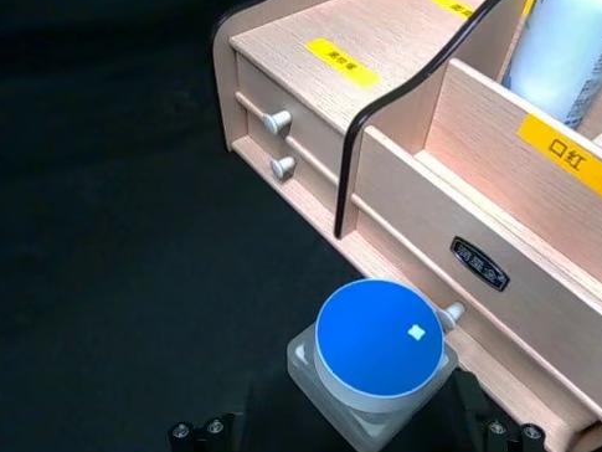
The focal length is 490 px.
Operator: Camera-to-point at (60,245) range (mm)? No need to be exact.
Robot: Around 294 millimetres.
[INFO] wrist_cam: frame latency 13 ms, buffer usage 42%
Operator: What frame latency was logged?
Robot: The logged frame latency was 13 ms.
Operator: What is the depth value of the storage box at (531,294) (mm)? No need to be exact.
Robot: I'd estimate 192 millimetres.
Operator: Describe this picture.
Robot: A light wooden desktop organizer with small drawers and yellow labels stands on a dark surface, with a round blue-topped device in front of it at the bottom of the view.
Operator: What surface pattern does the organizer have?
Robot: It has a pale wood-grain pattern.
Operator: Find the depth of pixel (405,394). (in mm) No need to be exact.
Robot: Roughly 184 millimetres from the viewpoint.
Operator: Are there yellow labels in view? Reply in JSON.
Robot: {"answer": "yes"}
